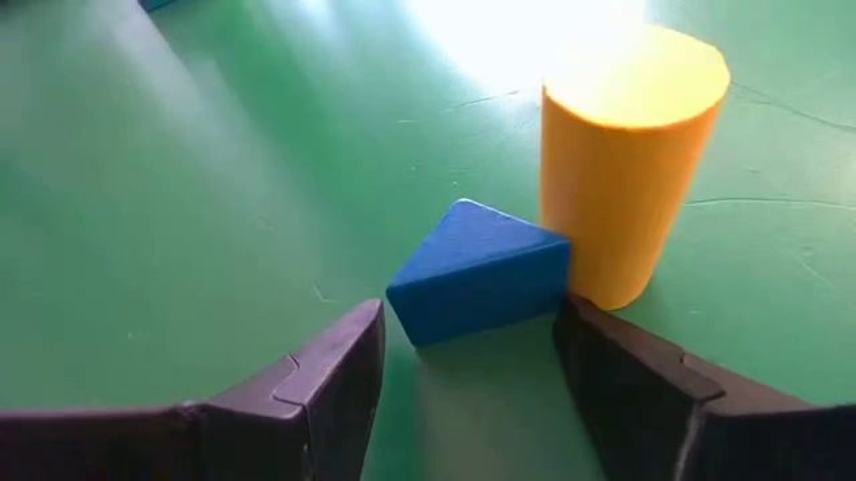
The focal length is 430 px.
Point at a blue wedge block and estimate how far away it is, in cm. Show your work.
Position in the image: (475, 273)
Edge pixels: (388, 286), (568, 240)
Apparent size = sqrt((568 - 388)**2 + (286 - 240)**2) = 186 px
True size ~ 4.1 cm
Distance from the camera = focal length * true size / apparent size = 430 * 4.1 / 186 = 9.5 cm
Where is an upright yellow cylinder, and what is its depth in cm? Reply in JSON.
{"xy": [629, 159], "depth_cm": 7.1}
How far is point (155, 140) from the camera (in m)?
0.190
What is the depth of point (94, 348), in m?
0.131
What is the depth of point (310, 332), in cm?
12.2
